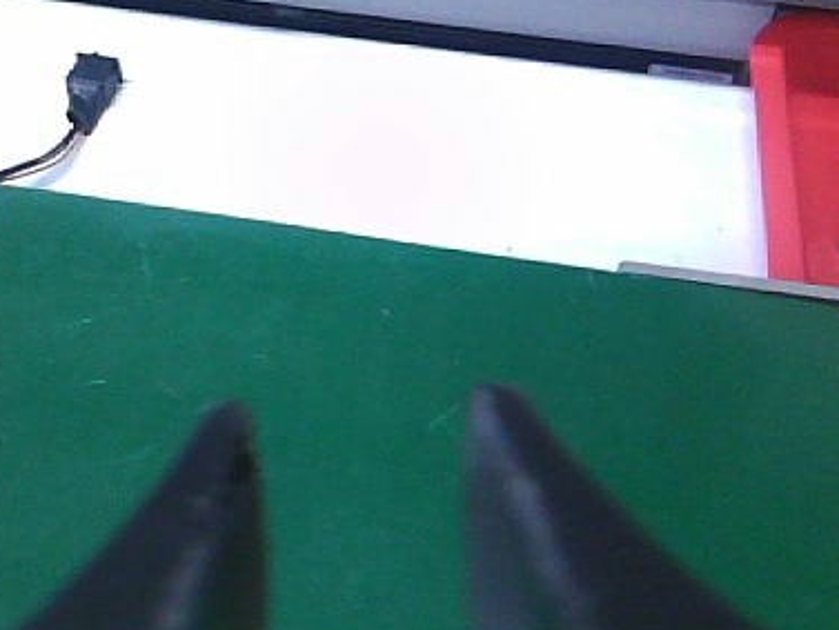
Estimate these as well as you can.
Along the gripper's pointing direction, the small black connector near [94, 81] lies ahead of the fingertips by 15 inches.
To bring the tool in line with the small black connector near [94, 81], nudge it left.
